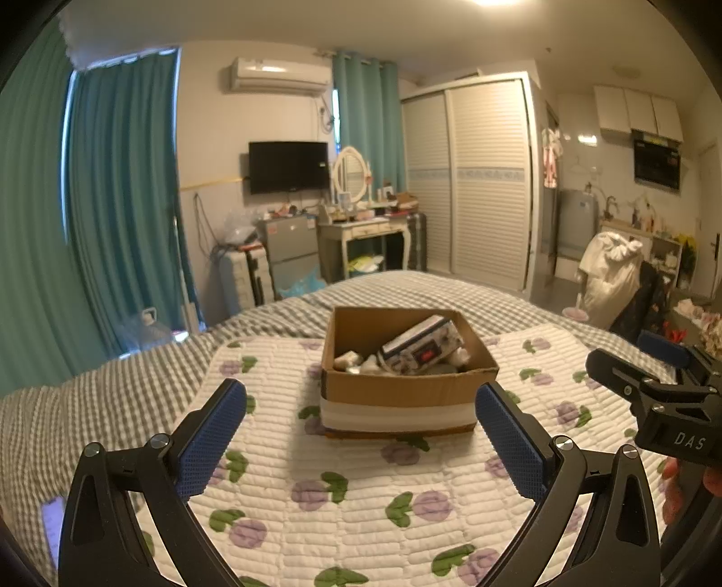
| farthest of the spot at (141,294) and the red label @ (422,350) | spot at (141,294) |
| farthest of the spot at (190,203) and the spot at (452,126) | spot at (452,126) |
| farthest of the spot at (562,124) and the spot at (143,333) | spot at (562,124) |
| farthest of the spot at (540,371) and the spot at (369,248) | spot at (369,248) |
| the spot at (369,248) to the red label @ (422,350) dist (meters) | 2.4 |
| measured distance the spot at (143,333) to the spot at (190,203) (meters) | 1.0 |
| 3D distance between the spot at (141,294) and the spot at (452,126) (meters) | 3.1 |
